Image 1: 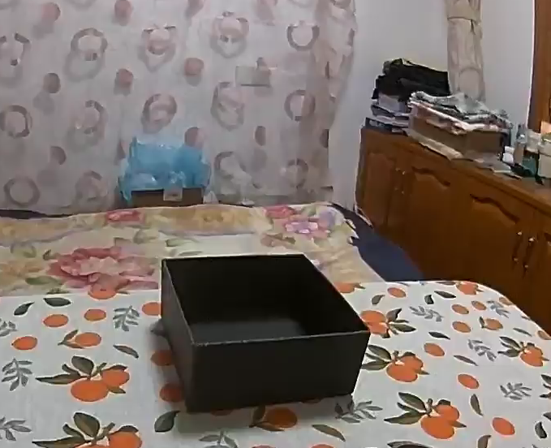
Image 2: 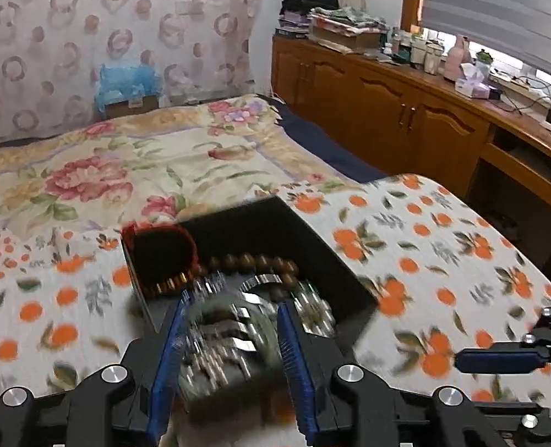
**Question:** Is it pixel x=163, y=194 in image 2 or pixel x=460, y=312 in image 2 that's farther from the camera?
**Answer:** Farther: pixel x=163, y=194 in image 2

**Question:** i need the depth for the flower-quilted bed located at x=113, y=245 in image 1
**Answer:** Looks like 1.31 meters.

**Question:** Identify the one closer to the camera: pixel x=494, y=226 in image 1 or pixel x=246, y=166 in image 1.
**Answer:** Pixel x=494, y=226 in image 1 is nearer the lens.

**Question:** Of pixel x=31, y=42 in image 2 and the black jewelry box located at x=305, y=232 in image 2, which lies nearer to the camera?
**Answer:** The black jewelry box located at x=305, y=232 in image 2 sits closer.

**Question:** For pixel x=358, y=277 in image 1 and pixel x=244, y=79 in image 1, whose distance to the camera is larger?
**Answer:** It would be pixel x=244, y=79 in image 1.

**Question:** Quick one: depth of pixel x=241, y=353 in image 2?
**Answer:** Roughly 0.21 meters.

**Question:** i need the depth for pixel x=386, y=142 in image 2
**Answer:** The depth is 1.56 meters.

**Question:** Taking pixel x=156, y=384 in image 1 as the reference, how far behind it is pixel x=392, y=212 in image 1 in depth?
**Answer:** Roughly 1.96 meters.

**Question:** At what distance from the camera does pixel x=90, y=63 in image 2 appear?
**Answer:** It's roughly 1.54 meters from the lens.

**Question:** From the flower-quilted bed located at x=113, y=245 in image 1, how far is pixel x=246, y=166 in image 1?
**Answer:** It's about 1.10 meters.

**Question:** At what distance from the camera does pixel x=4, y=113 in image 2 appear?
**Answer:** About 1.37 meters.

